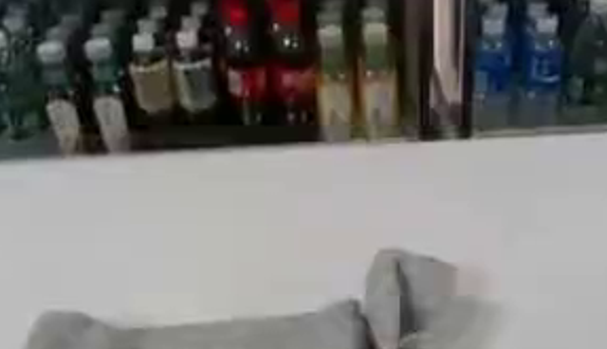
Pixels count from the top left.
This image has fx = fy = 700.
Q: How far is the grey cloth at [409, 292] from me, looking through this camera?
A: 0.240 meters
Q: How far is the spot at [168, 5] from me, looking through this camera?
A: 1.230 meters
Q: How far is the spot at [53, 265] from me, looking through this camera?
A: 0.280 meters
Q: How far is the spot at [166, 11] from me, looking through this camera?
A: 1.213 meters
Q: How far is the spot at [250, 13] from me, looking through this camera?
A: 1.113 meters
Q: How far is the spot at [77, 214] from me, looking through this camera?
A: 0.307 meters
